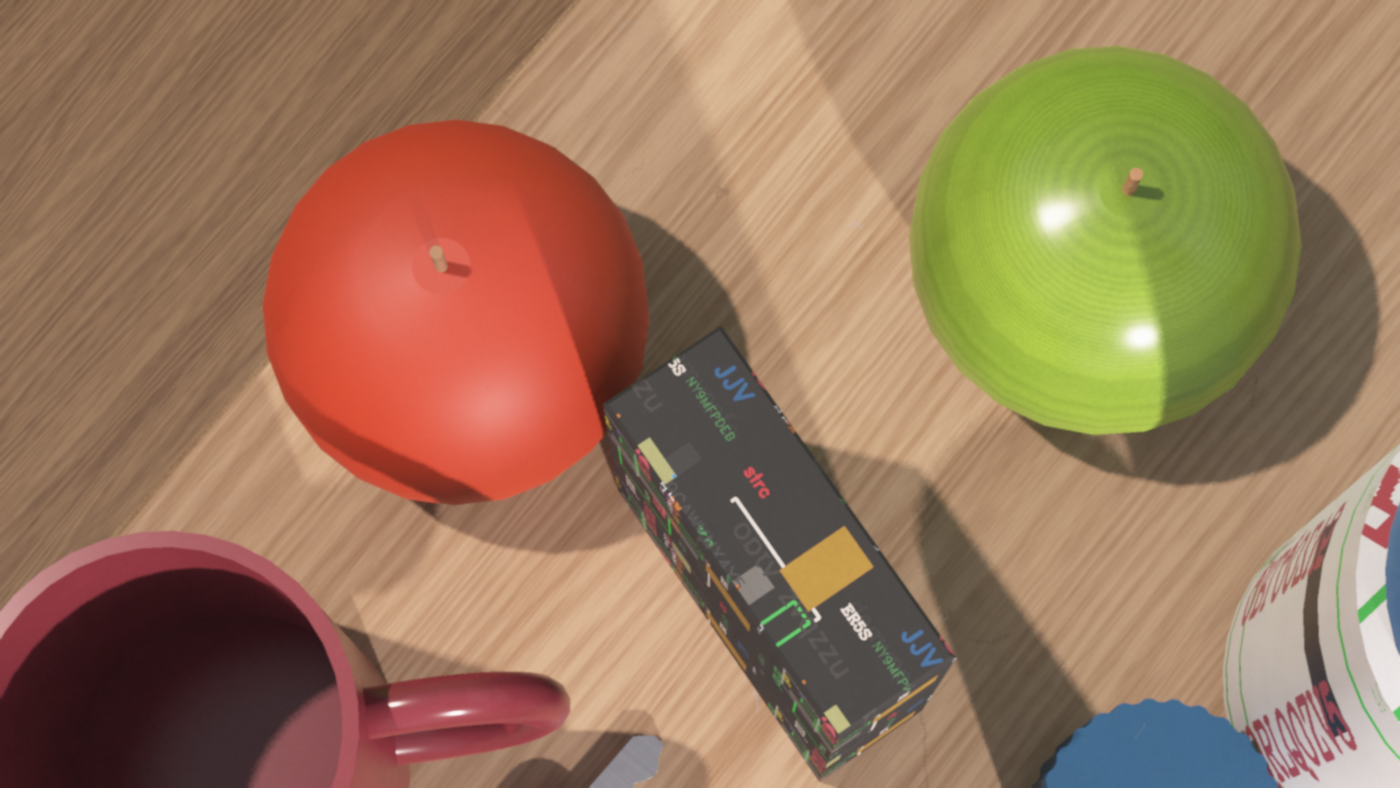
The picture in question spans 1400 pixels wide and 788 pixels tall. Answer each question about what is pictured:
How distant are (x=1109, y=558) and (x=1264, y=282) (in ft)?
0.258

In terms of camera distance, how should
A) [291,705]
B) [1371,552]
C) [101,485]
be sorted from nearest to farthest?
[1371,552], [291,705], [101,485]

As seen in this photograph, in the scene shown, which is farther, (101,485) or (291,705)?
(101,485)

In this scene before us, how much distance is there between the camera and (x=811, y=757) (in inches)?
22.87

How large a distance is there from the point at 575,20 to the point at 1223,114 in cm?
15.3

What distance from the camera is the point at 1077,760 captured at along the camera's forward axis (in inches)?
22.45

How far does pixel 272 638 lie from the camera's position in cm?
60.3

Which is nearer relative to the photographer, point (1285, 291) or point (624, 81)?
point (1285, 291)

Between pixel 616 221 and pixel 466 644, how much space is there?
0.099 m

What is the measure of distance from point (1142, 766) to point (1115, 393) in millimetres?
75

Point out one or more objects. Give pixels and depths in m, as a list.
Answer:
- mug (223, 681): 0.601 m

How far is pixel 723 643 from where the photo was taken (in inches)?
23.83

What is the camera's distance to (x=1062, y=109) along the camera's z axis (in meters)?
0.560

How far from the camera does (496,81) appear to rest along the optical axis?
127.6cm

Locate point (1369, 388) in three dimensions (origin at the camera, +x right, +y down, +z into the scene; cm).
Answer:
(14.5, -0.1, 61.8)

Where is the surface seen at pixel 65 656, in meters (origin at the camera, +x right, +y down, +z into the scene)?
(-0.125, 0.052, 0.562)

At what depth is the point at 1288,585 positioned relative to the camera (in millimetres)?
538

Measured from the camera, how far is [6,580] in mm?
1227
